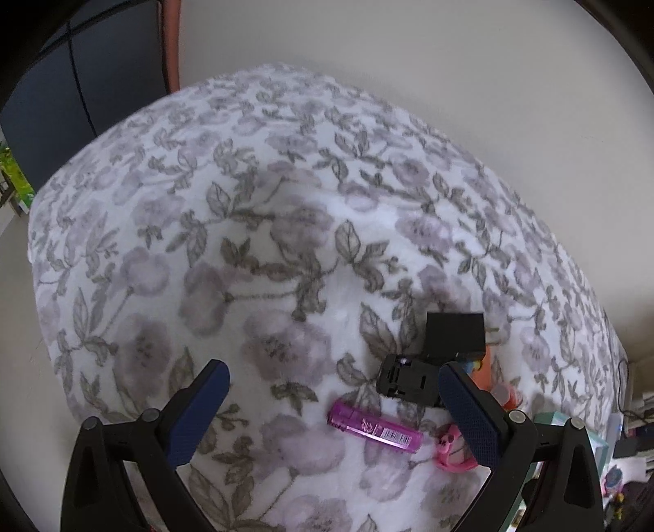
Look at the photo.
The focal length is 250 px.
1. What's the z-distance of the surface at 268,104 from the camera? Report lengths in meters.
0.339 m
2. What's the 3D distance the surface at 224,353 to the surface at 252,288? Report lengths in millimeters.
59 mm
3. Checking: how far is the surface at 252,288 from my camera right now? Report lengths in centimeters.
20.4 cm
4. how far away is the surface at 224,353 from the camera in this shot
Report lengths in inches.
7.0 in
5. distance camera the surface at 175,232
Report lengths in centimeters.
21.3 cm
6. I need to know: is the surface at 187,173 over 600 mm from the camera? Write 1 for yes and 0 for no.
0
